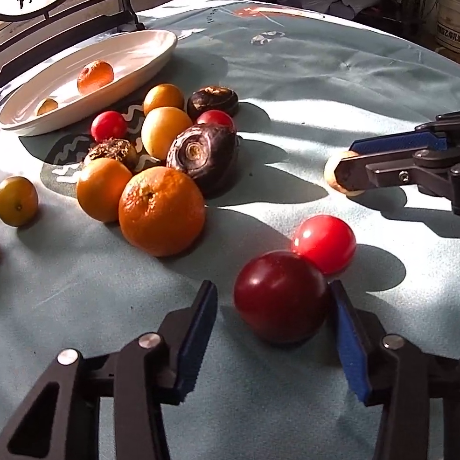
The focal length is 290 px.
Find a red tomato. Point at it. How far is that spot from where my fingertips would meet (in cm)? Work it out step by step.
Where the fingertips would meet: at (270, 288), depth ≈ 13.1 cm
Red tomato: at (323, 238), depth ≈ 12.8 cm
Ahead = object depth - fingertip depth = 12.8 - 13.1 = -0.3 cm
Right of the fingertips ≈ 2.4 cm
Down from the fingertips ≈ -2.3 cm
Total distance = √(ahead² + right² + down²) = √((-0.3)² + 2.4² + (-2.3)²) = 3.3 cm
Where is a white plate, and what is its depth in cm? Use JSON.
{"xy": [136, 55], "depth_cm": 33.9}
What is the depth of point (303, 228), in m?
0.136
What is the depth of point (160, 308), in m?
0.127
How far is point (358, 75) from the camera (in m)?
0.279
